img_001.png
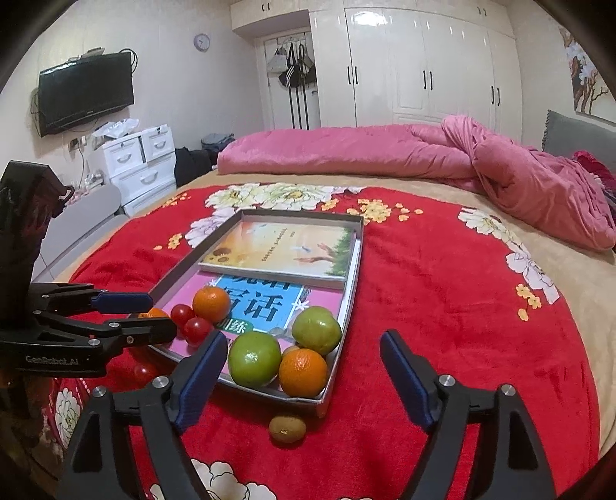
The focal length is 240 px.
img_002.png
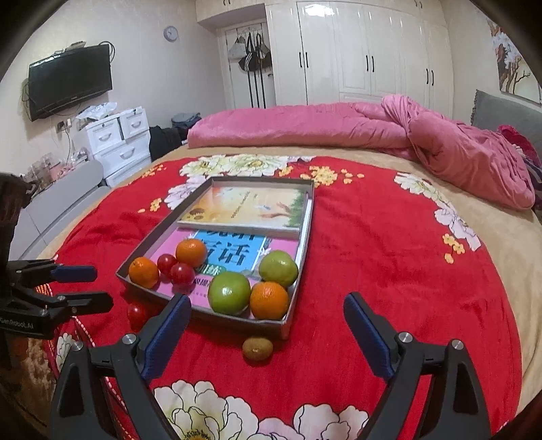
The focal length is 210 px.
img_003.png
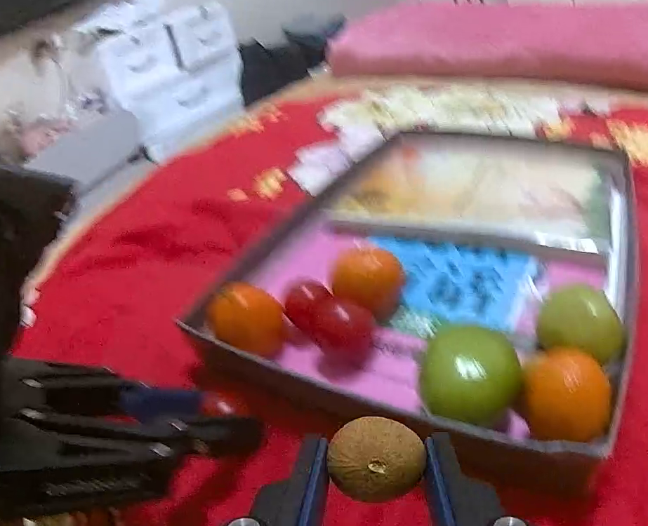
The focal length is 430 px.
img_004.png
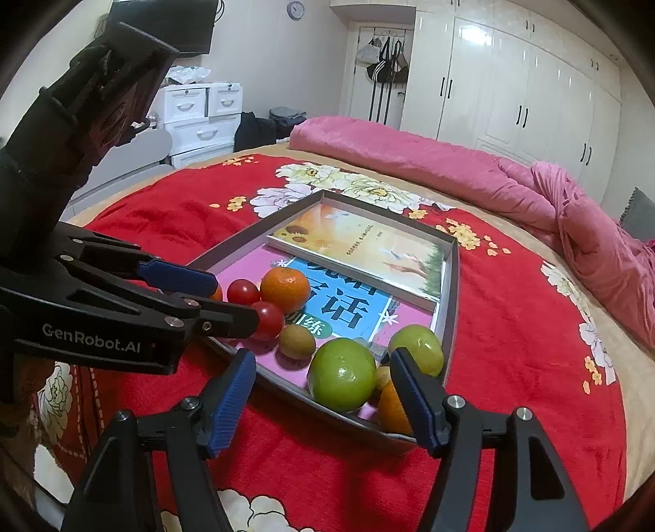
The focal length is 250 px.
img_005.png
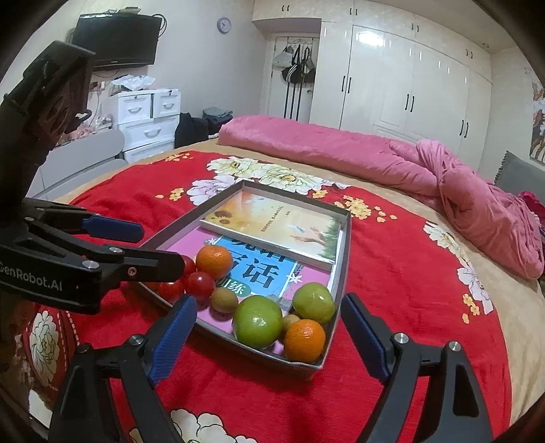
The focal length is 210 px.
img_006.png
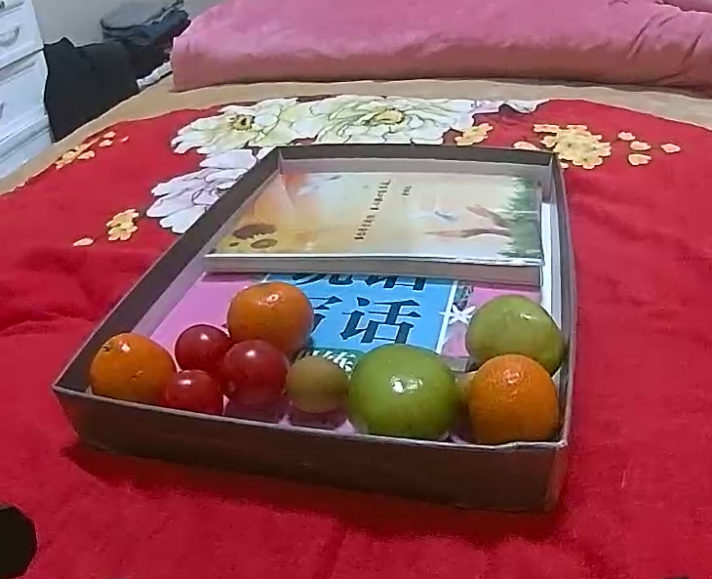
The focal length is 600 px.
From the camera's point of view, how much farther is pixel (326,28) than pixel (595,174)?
397 mm
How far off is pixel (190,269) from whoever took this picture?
369 mm
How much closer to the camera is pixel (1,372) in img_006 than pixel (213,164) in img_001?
1341 mm
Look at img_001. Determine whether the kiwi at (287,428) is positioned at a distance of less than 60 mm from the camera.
No
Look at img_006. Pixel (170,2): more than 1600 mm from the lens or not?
Yes
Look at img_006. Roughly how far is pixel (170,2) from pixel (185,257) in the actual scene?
2263 mm
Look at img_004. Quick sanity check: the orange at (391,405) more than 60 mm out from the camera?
Yes
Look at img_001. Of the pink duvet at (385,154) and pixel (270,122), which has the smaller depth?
The pink duvet at (385,154)
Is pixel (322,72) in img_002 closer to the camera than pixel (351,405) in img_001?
No
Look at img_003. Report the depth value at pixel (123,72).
1237 mm
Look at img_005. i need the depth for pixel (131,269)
85 mm
